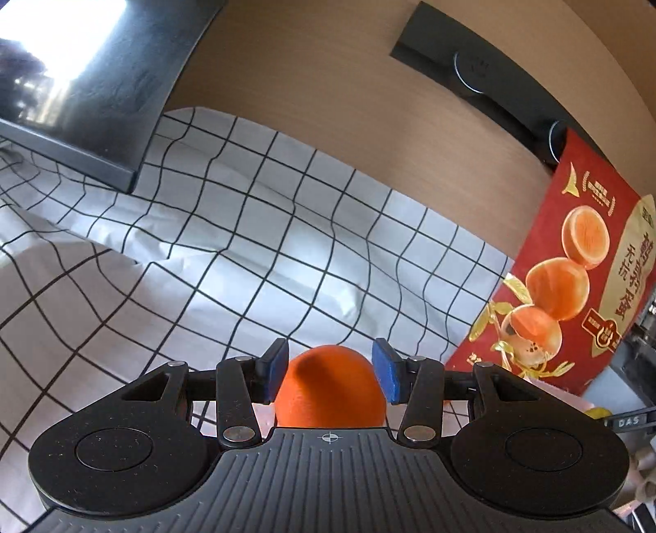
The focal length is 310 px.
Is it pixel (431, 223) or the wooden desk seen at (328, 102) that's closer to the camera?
wooden desk seen at (328, 102)
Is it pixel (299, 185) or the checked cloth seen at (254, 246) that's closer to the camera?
checked cloth seen at (254, 246)
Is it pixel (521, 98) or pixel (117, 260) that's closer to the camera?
pixel (117, 260)
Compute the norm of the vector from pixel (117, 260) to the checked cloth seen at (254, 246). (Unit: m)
0.131
